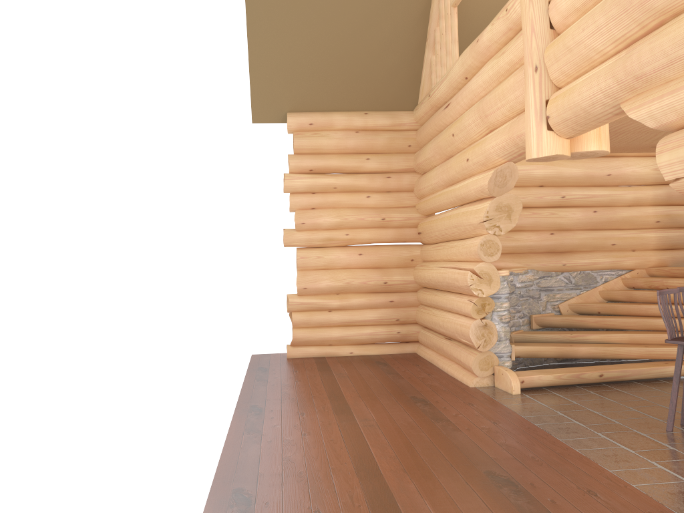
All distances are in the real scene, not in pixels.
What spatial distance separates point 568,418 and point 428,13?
267 inches

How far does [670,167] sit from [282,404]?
4.97 metres

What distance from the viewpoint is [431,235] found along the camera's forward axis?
32.6 ft

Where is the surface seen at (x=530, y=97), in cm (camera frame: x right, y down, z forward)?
(176, -149, 555)

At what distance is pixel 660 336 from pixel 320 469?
5641 millimetres

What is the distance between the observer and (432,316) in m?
9.65

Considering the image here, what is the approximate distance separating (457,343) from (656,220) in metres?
3.73

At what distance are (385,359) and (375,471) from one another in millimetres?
5378

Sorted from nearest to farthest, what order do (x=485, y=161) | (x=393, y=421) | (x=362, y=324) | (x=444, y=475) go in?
(x=444, y=475) → (x=393, y=421) → (x=485, y=161) → (x=362, y=324)

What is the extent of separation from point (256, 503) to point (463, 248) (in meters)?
5.01

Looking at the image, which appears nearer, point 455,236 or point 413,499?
point 413,499

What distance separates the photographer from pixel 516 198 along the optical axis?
7285mm

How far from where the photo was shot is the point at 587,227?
9171mm

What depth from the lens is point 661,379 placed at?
7.86 m

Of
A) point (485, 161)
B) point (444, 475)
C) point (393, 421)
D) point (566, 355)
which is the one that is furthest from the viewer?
point (566, 355)

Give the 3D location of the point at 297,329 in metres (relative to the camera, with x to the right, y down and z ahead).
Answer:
(-0.79, 1.30, 10.56)

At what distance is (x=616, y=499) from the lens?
4045mm

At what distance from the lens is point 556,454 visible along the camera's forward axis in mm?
4996

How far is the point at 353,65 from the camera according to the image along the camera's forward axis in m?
10.2

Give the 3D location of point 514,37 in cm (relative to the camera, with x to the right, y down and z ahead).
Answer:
(191, -242, 654)

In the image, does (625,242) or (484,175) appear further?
(625,242)

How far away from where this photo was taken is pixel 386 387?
25.9 feet

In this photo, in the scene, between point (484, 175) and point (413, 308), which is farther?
point (413, 308)
